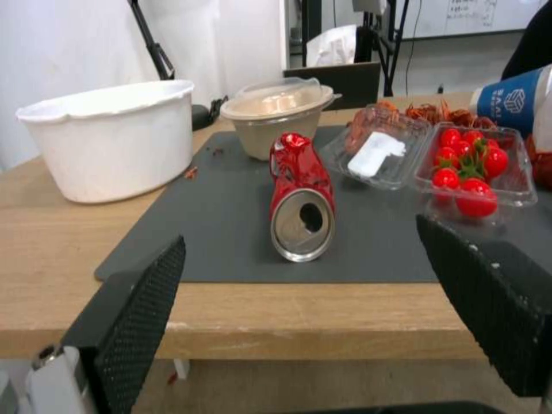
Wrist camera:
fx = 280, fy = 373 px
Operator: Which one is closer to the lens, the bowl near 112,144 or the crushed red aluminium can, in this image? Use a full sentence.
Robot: Comparing the bowl near 112,144 with the crushed red aluminium can, the nearer to the camera is the crushed red aluminium can.
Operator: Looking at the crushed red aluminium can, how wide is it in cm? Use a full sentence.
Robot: In reality, the crushed red aluminium can is 5.0 cm wide.
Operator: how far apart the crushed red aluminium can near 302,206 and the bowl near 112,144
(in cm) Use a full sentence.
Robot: The distance separating the crushed red aluminium can near 302,206 and the bowl near 112,144 is roughly 24.8 cm.
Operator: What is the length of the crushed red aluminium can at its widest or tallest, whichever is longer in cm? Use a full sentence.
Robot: Along its longest axis, the crushed red aluminium can measures 13.2 cm.
